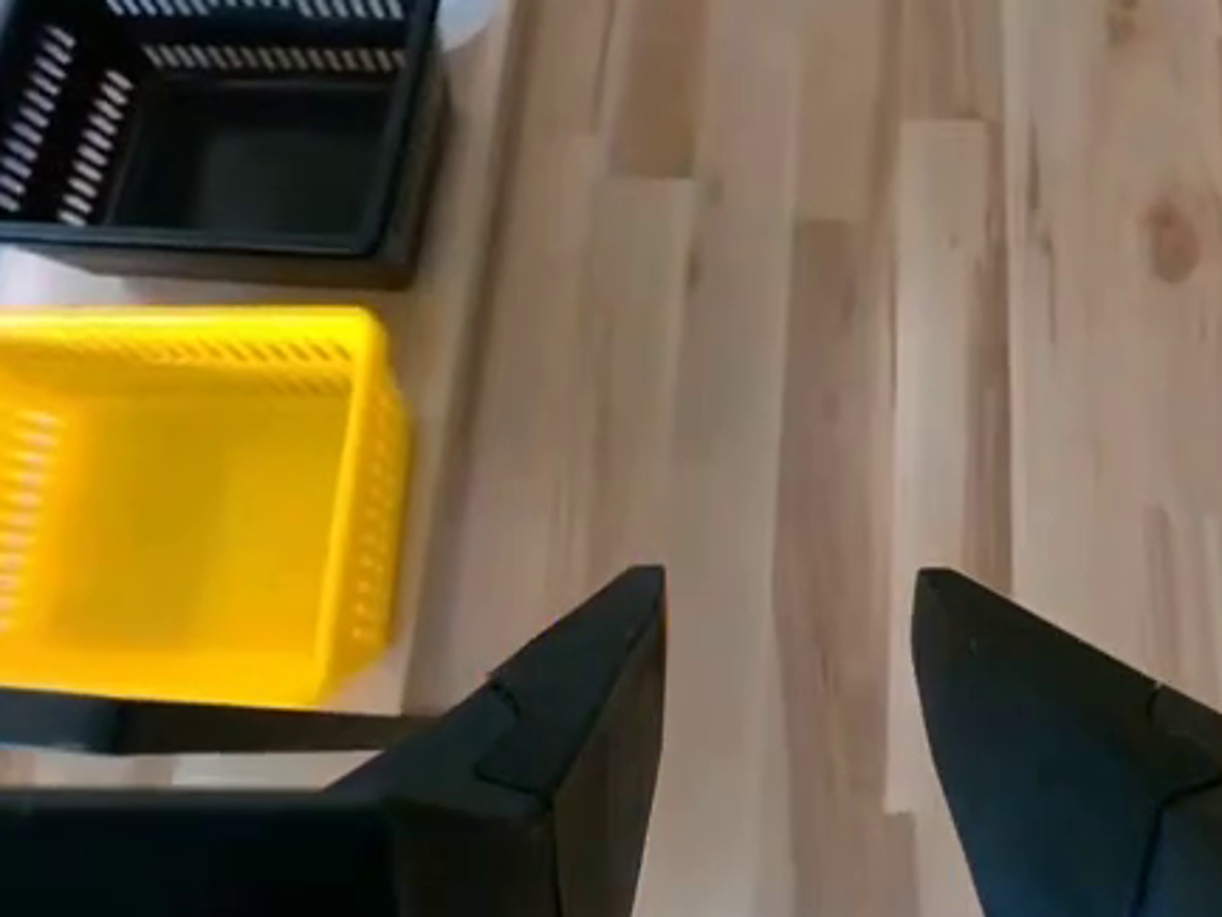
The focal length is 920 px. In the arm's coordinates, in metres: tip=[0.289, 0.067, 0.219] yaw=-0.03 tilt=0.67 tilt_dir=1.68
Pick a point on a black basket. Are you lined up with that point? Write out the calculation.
Black basket: at (198, 136)
Where the gripper would land if lowered straight down: (825, 703)
Error right in the image ≈ -0.269 m
Error up in the image ≈ 0.244 m
Image right, in the arm's axes = (cos(yaw), sin(yaw)) = (cos(-0.03), sin(-0.03)) = (1.000, -0.030)
Image up, in the arm's axes = (-sin(yaw), cos(yaw)) = (0.030, 1.000)
Move = error right × image right + error up × image up = -0.269 × (1.000, -0.030) + 0.244 × (0.030, 1.000) = (-0.262, 0.252) m
Goal = tip + move = (0.289, 0.067) + (-0.262, 0.252) = (0.027, 0.319) m
Distance to move = √((-0.262)² + 0.252²) = 0.364 m
Lined up (within 0.02 m)? 0.364 ≥ 0.02, so no
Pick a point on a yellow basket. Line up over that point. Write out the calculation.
Yellow basket: at (125, 520)
Where the gripper would land if lowered straight down: (825, 703)
Error right in the image ≈ -0.261 m
Error up in the image ≈ 0.066 m
Image right, in the arm's axes = (cos(yaw), sin(yaw)) = (cos(-0.03), sin(-0.03)) = (1.000, -0.030)
Image up, in the arm's axes = (-sin(yaw), cos(yaw)) = (0.030, 1.000)
Move = error right × image right + error up × image up = -0.261 × (1.000, -0.030) + 0.066 × (0.030, 1.000) = (-0.259, 0.074) m
Goal = tip + move = (0.289, 0.067) + (-0.259, 0.074) = (0.030, 0.141) m
Distance to move = √((-0.259)² + 0.074²) = 0.269 m
Already lined up (within 0.02 m)? 0.269 ≥ 0.02, so no
